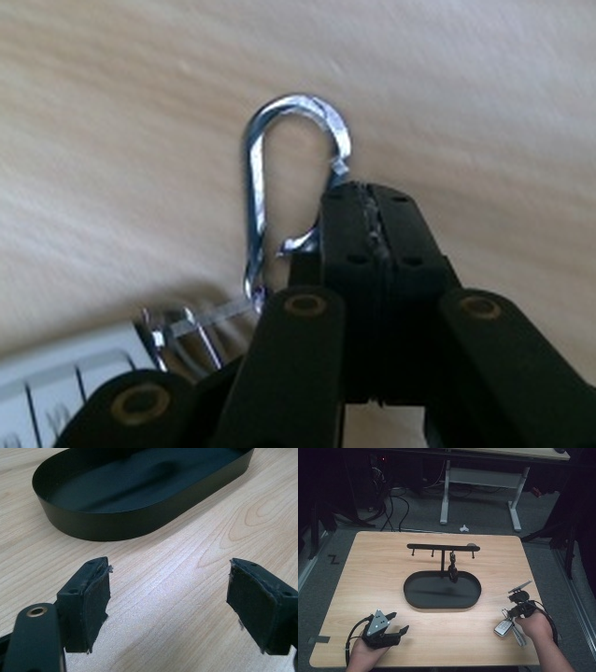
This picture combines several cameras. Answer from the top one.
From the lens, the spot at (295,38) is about 106 millimeters away.
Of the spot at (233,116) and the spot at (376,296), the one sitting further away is the spot at (233,116).
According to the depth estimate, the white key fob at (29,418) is 97 millimeters from the camera.
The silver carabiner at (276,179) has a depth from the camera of 110 millimeters.
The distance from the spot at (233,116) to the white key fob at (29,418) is 70 millimeters.
